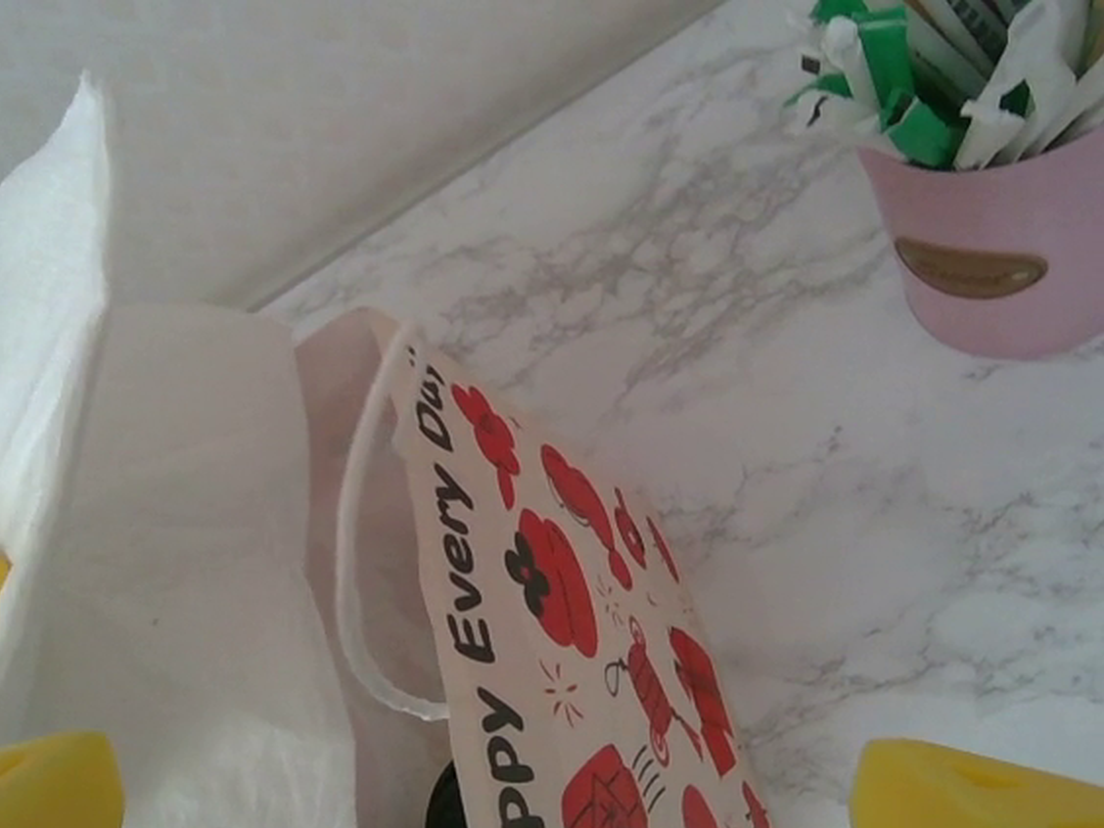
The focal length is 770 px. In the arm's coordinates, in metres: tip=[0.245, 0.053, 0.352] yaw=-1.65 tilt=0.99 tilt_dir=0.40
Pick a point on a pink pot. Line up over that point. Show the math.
Pink pot: pixel (1001, 249)
Going straight down, the gripper lands at: (910, 799)
Error right in the image ~ 0.085 m
Error up in the image ~ 0.197 m
Image right, in the arm's axes = (cos(yaw), sin(yaw)) = (cos(-1.65), sin(-1.65)) = (-0.079, -0.997)
Image up, in the arm's axes = (-sin(yaw), cos(yaw)) = (0.997, -0.079)
Move = error right * image right + error up * image up = 0.085 * (-0.079, -0.997) + 0.197 * (0.997, -0.079) = (0.190, -0.100) m
New position = tip + move = (0.245, 0.053) + (0.190, -0.100) = (0.435, -0.047) m
Distance to move = sqrt(0.190**2 + (-0.100)**2) = 0.215 m
Lined up already (within 0.02 m)? 0.215 >= 0.02, so no
